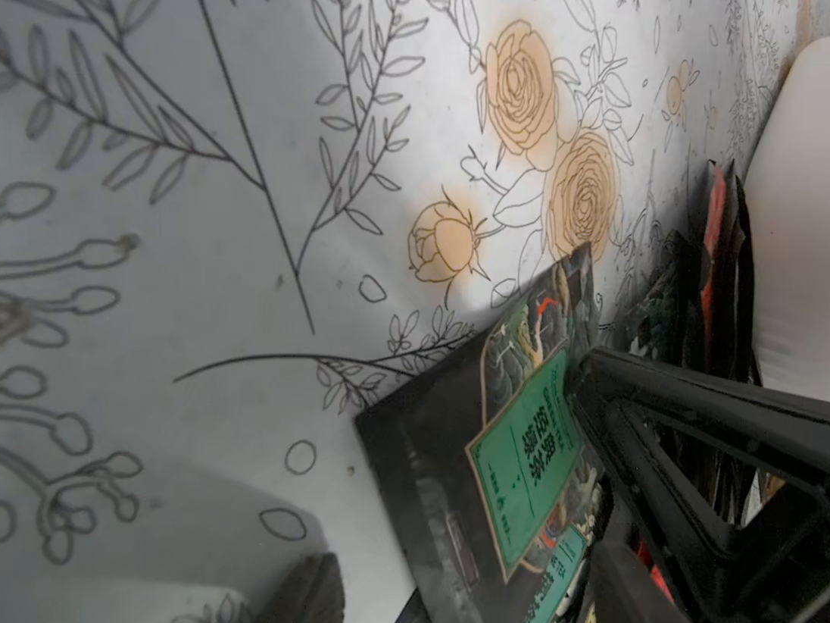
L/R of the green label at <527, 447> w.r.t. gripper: Right
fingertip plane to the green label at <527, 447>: 4.3cm
